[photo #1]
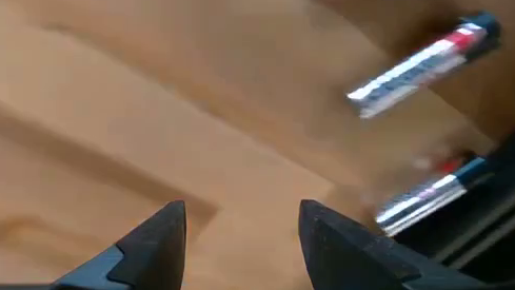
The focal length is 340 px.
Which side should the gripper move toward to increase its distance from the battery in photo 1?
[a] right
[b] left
b

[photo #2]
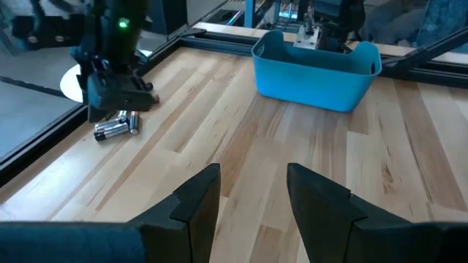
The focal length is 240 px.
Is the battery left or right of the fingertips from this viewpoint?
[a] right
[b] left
b

